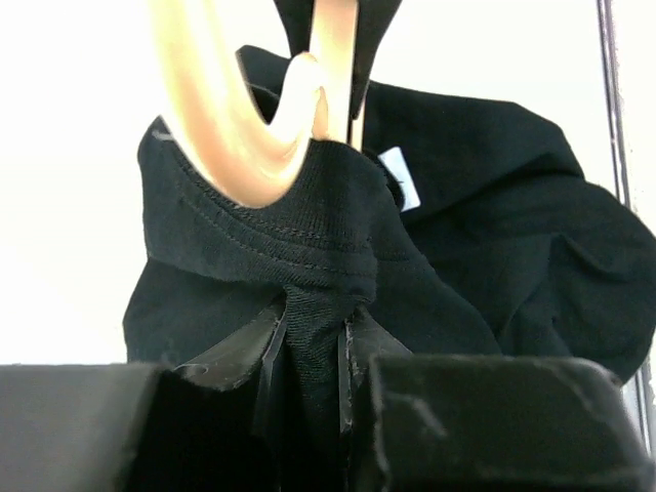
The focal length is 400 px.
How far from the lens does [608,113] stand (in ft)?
0.907

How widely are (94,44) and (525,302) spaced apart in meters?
0.391

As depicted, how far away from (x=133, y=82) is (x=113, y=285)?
169mm

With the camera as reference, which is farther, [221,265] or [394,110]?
[394,110]

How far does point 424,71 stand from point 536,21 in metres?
0.087

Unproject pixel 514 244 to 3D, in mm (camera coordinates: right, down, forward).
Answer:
(109, -4, 238)

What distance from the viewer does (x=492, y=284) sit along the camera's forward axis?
22.9 centimetres

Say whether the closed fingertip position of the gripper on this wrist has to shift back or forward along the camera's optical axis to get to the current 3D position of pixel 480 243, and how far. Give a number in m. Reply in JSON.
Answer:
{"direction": "forward", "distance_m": 0.094}

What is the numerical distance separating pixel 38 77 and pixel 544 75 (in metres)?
0.412

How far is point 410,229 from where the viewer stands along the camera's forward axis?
9.90 inches

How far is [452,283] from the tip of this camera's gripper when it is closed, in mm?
117

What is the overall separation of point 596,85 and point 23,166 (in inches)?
16.69

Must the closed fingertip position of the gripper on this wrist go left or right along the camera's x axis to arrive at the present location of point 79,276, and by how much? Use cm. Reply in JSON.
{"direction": "left", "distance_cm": 18.4}

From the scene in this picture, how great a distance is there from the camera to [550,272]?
23.5 cm

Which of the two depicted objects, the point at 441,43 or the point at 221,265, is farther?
the point at 441,43

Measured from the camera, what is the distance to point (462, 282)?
235 millimetres

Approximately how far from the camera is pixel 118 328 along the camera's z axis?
0.990ft

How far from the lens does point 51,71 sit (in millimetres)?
343

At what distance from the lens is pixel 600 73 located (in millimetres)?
279

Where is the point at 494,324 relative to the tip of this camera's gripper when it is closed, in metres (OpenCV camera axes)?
(0.096, 0.024, 0.069)

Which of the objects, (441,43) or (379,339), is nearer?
(379,339)

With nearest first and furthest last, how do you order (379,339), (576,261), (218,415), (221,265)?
(218,415) → (379,339) → (221,265) → (576,261)

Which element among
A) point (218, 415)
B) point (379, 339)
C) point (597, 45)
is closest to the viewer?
point (218, 415)

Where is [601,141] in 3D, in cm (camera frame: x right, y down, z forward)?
(18.8, -7.6, 27.5)

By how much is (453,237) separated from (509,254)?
0.034m

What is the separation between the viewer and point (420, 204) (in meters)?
0.250

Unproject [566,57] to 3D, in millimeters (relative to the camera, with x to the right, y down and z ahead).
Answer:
(168, -138, 283)
